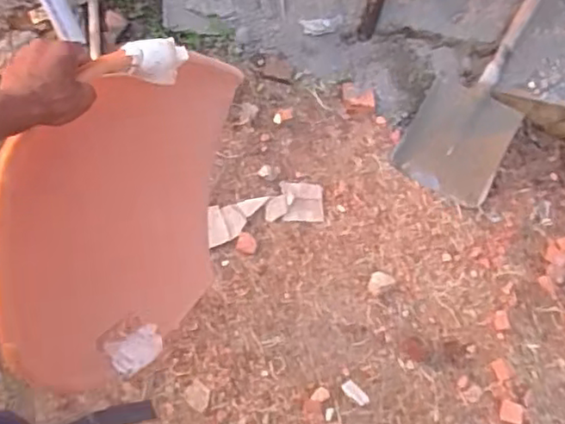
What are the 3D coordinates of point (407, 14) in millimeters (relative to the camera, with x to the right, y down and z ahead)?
(312, -499, 1553)

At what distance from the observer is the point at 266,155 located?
1.53 m

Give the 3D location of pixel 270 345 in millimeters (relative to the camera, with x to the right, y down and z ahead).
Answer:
(-28, 268, 1365)

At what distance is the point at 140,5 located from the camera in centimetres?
159.4

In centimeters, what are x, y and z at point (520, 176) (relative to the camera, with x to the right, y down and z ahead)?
(57.9, -9.5, 158.6)

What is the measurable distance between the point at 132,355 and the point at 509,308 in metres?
0.92

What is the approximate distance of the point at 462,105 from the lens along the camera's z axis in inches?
62.75

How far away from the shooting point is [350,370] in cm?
136.6

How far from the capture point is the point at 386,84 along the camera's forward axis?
5.262 feet

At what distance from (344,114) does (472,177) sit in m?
0.34

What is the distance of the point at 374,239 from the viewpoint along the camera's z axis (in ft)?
4.89

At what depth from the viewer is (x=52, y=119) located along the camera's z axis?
586 millimetres

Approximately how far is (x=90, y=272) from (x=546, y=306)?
3.552 feet

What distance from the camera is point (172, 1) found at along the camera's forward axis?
1.60 metres

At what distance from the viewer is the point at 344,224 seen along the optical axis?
1.50 m

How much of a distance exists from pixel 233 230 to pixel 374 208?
338mm

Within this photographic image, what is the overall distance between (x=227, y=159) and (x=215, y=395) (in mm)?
527
